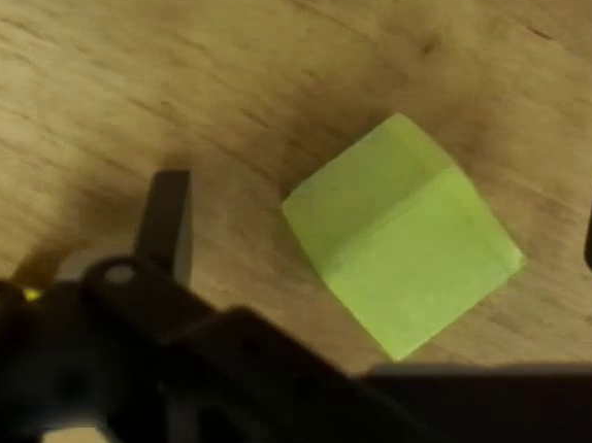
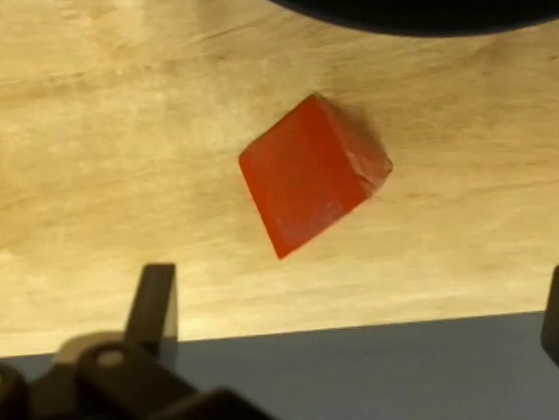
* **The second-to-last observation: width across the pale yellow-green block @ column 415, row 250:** 34 mm
